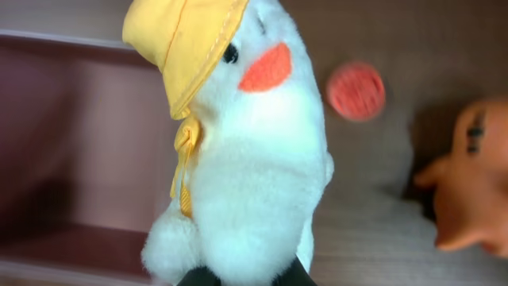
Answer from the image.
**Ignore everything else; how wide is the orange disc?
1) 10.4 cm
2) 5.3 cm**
2

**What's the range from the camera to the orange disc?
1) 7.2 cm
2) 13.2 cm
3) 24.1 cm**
3

